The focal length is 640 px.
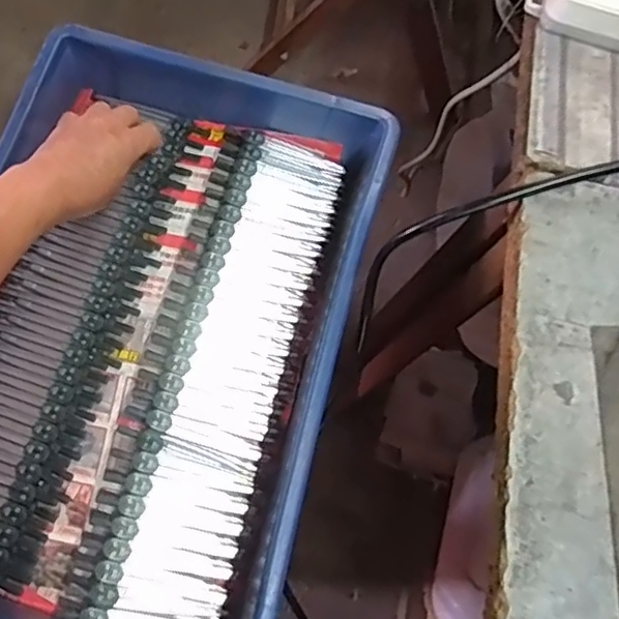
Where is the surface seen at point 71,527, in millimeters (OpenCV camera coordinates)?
(-170, 155, 436)

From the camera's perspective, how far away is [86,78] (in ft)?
1.71

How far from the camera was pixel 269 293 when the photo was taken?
1.680 feet

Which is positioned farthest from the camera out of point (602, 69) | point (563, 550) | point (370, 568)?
point (370, 568)

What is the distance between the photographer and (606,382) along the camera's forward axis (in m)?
0.36

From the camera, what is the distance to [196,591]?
0.43m

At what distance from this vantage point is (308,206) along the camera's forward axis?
54.1 cm

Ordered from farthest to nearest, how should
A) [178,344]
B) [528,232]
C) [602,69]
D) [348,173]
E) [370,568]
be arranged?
[370,568]
[348,173]
[178,344]
[602,69]
[528,232]

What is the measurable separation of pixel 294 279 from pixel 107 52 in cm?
24.3

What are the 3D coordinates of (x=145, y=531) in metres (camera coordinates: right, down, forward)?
(-0.115, 0.153, 0.433)

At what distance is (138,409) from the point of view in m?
0.46

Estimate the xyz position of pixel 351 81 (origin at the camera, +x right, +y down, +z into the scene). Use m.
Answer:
(0.065, -0.410, 1.170)

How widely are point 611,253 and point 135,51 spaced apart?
370 millimetres

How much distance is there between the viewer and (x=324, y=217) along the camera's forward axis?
0.54 metres

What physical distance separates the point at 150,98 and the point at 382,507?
61.4 cm

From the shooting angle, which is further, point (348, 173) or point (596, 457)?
point (348, 173)

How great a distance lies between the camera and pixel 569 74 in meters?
0.41

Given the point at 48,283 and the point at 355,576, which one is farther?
the point at 355,576

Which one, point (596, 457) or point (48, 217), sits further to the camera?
point (48, 217)

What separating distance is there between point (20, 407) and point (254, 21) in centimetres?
93.2

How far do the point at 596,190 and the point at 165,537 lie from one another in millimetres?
344

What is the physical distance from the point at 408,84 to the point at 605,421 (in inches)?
35.41

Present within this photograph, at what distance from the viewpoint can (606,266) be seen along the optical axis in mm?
385
